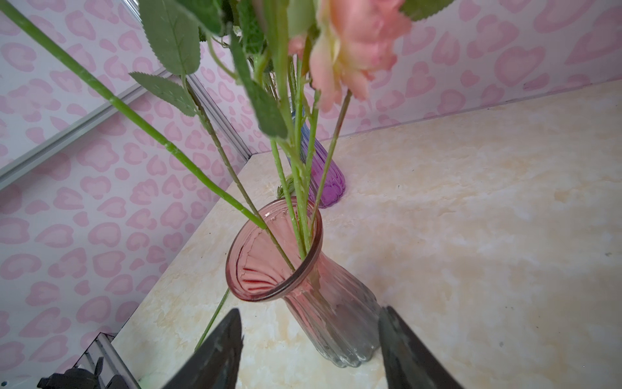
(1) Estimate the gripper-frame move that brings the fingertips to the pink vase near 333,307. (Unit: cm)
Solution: In the end effector's own frame, reaching the pink vase near 333,307 takes a move of 2.8 centimeters to the right, 11.5 centimeters down and 9.4 centimeters forward.
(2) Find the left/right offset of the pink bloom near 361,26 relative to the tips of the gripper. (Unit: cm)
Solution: 1.6 centimeters to the right to line up with the pink bloom near 361,26.
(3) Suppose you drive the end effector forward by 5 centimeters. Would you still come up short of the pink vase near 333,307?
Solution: yes
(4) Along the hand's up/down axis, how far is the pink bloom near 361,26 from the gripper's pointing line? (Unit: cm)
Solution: Go 10.0 centimeters up.
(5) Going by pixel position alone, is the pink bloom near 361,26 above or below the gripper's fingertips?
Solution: In the shot, the pink bloom near 361,26 is above the gripper's fingertips.
